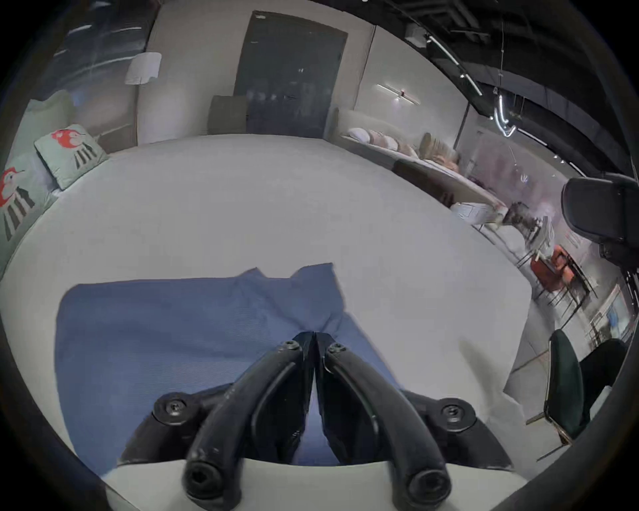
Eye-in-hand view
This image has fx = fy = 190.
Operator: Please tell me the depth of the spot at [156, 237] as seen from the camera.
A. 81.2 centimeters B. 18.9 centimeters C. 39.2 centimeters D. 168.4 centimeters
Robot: B.
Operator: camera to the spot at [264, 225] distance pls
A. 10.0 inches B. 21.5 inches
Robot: A.
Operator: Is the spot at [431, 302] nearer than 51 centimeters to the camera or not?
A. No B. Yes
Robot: B.
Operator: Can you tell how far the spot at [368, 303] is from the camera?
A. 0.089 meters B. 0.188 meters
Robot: B.
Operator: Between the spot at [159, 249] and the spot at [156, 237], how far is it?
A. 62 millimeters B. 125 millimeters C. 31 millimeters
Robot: C.
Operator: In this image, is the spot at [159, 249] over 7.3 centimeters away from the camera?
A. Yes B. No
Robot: A.
